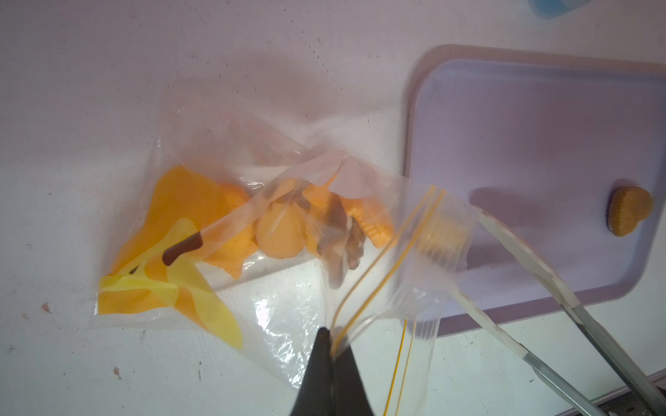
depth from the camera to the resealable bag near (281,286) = 193 mm
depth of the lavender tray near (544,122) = 221 mm
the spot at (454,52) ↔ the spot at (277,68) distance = 133 mm
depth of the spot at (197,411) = 203 mm
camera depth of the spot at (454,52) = 185 mm
